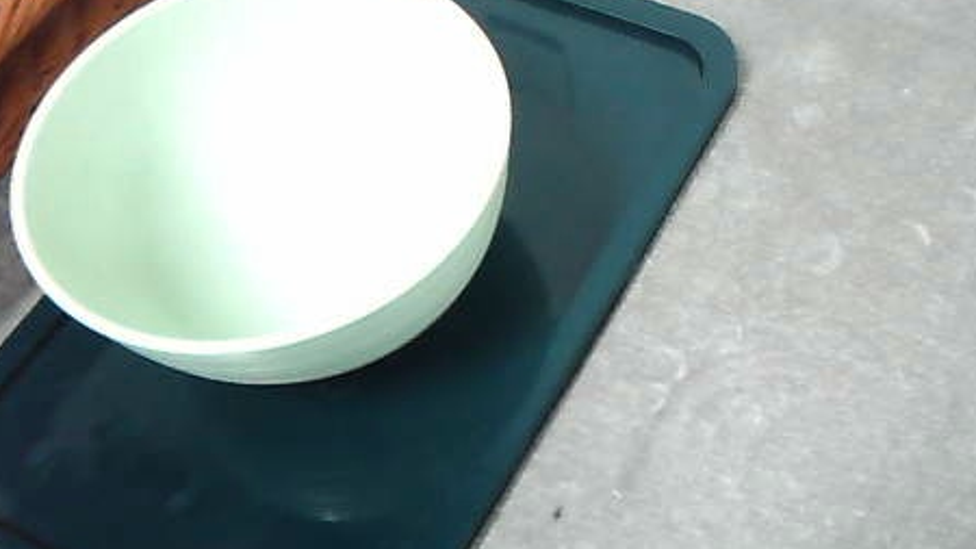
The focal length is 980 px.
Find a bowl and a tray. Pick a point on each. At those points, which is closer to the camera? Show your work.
Bowl: at (259, 181), depth ≈ 31.2 cm
Tray: at (254, 539), depth ≈ 27.6 cm
Compare the depths: 27.6 < 31.2
Answer: tray
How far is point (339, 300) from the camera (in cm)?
30.4
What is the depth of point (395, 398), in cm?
29.3
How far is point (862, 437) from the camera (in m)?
0.280
